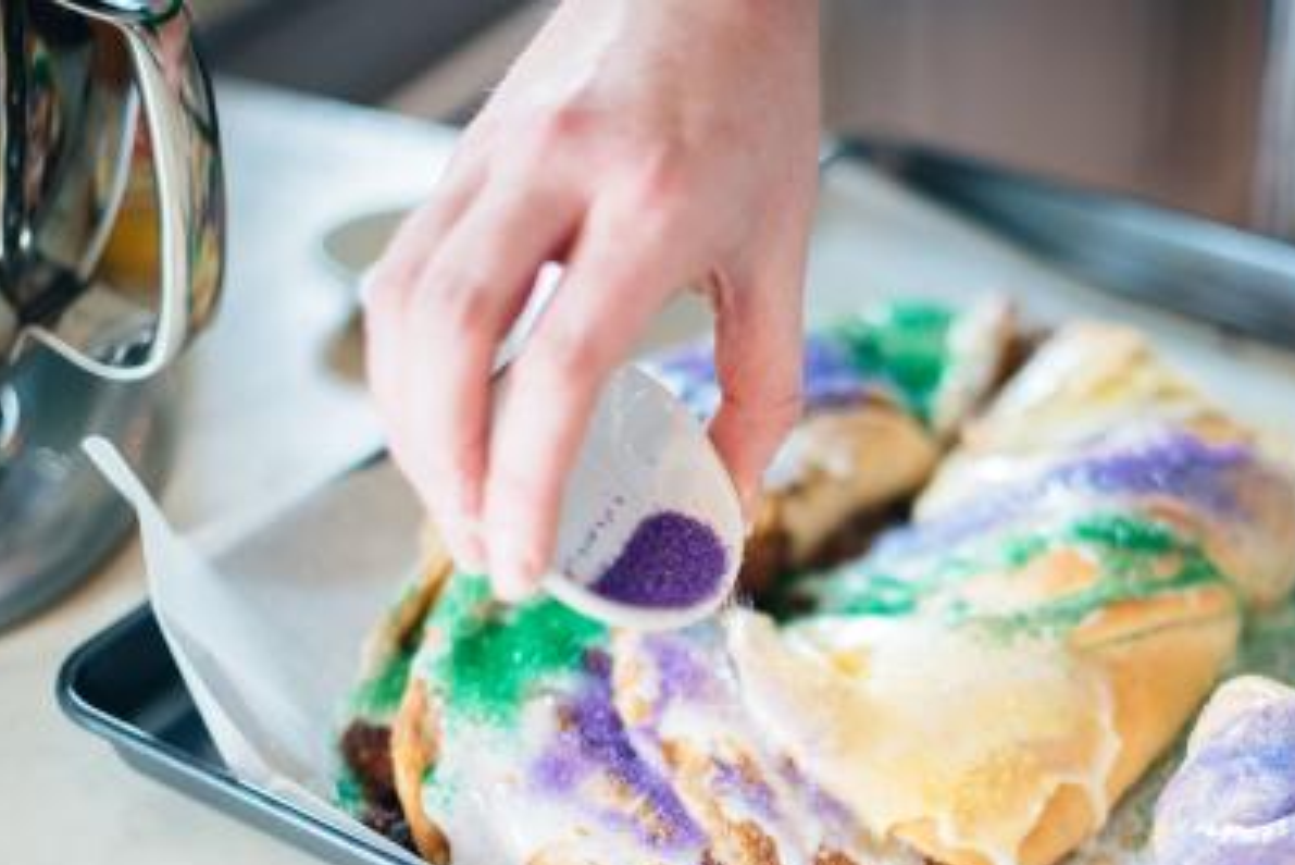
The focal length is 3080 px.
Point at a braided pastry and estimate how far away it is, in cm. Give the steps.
Location: (859, 657)
Opposite edges: (415, 847), (1277, 468)
Apparent size = √((1277 - 415)² + (847 - 468)²) = 942 px
Actual size ≈ 22.3 cm
Distance = focal length × actual size / apparent size = 3080 × 22.3 / 942 = 72.9 cm
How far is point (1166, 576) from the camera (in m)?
0.756
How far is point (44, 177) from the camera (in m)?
0.752
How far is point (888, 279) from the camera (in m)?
0.965
